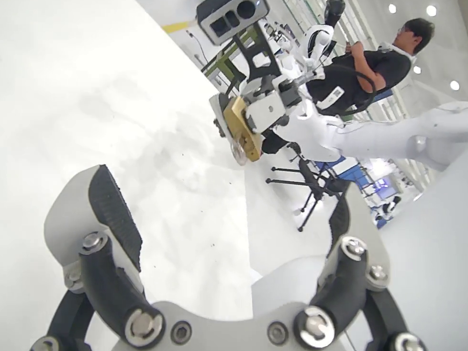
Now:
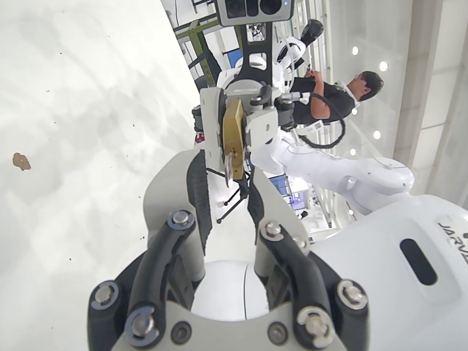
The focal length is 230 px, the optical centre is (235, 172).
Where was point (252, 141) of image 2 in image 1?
[256, 124]
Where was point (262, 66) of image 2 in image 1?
[267, 63]
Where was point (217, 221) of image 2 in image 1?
[299, 230]
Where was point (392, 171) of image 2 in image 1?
[462, 114]
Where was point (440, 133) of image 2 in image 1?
out of view
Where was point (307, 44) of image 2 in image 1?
[334, 24]
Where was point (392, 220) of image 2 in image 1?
out of view
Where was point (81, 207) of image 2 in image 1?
[154, 225]
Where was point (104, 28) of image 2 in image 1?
[141, 87]
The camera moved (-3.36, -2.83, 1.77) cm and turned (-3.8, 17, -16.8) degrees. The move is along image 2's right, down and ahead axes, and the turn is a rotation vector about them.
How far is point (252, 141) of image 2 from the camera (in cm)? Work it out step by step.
In image 1: (256, 124)
Lens distortion: small
With the camera's turn undone = (256, 124) rotated by (3.8, -17, 16.8) degrees = (204, 106)
Parallax in x = 204 − 252 = -48 px
Pixels from centre = 204 − 235 = -31 px
Depth = (focal length × move right − pixels from centre × move ahead) ÷ parallax = (230 × (-3.36) − (-31) × 1.77) ÷ (-48) = (-772.8 − (-54.87)) ÷ (-48) = -717.93 ÷ (-48) = 15.0 cm
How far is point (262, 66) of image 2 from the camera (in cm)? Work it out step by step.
In image 1: (267, 63)
Lens distortion: small
With the camera's turn undone = (267, 63) rotated by (3.8, -17, 16.8) degrees = (232, 50)
Parallax in x = 232 − 262 = -30 px
Pixels from centre = 232 − 235 = -3 px
Depth = (focal length × move right − pixels from centre × move ahead) ÷ parallax = (230 × (-3.36) − (-3) × 1.77) ÷ (-30) = (-772.8 − (-5.31)) ÷ (-30) = -767.49 ÷ (-30) = 25.6 cm
